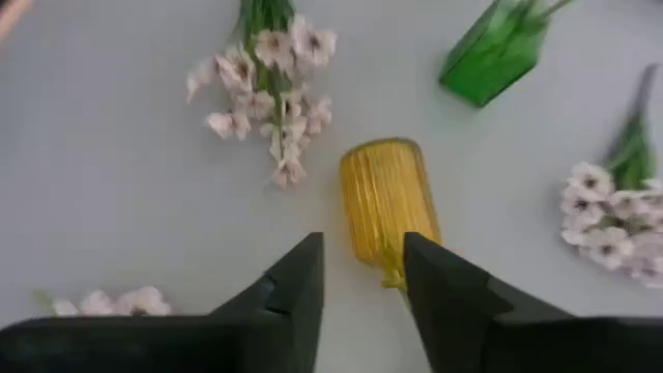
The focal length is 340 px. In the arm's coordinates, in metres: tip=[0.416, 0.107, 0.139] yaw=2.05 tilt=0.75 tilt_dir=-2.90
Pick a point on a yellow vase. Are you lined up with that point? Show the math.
Yellow vase: pixel (390, 210)
Going straight down, the gripper lands at: (305, 283)
Offset right in the image ≈ 0.045 m
Offset up in the image ≈ 0.041 m
Image right, in the arm's axes = (cos(yaw), sin(yaw)) = (cos(2.05), sin(2.05)) = (-0.461, 0.887)
Image up, in the arm's axes = (-sin(yaw), cos(yaw)) = (-0.887, -0.461)
Move = offset right × image right + offset up × image up = 0.045 × (-0.461, 0.887) + 0.041 × (-0.887, -0.461) = (-0.057, 0.021) m
Goal = tip + move = (0.416, 0.107) + (-0.057, 0.021) = (0.359, 0.128) m
Length of the move = √((-0.057)² + 0.021²) = 0.061 m
Lined up (within 0.02 m)? 0.061 ≥ 0.02, so no
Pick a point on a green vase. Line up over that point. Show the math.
Green vase: pixel (493, 56)
Going straight down, the gripper lands at: (305, 283)
Offset right in the image ≈ 0.139 m
Offset up in the image ≈ 0.176 m
Image right, in the arm's axes = (cos(yaw), sin(yaw)) = (cos(2.05), sin(2.05)) = (-0.461, 0.887)
Image up, in the arm's axes = (-sin(yaw), cos(yaw)) = (-0.887, -0.461)
Move = offset right × image right + offset up × image up = 0.139 × (-0.461, 0.887) + 0.176 × (-0.887, -0.461) = (-0.220, 0.042) m
Goal = tip + move = (0.416, 0.107) + (-0.220, 0.042) = (0.196, 0.149) m
Length of the move = √((-0.220)² + 0.042²) = 0.224 m
Lined up to begin with (within 0.02 m)? 0.224 ≥ 0.02, so no
